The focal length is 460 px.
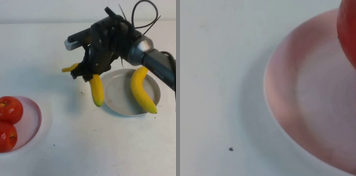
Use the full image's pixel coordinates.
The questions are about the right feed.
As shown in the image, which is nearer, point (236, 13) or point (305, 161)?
point (305, 161)

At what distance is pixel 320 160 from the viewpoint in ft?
0.818

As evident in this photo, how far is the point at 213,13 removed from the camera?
15.78 inches

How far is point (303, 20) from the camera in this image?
384mm

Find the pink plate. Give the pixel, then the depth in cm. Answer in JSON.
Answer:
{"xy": [302, 90], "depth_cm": 31.5}

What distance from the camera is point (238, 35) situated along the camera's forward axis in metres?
0.374

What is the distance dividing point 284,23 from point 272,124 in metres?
0.116

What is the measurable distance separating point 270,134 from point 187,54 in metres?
0.109

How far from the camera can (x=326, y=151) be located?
274 millimetres

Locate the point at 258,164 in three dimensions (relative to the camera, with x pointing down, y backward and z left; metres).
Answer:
(0.045, -0.273, 0.006)

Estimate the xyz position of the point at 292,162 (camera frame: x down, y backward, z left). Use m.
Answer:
(0.044, -0.272, -0.015)

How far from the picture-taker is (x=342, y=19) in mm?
293

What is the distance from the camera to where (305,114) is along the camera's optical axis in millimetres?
297

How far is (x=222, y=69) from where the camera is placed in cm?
34.3

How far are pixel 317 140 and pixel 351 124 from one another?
2.6 cm

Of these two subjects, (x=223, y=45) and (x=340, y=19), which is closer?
(x=340, y=19)

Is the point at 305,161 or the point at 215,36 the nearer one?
the point at 305,161

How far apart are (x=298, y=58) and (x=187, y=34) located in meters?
0.100
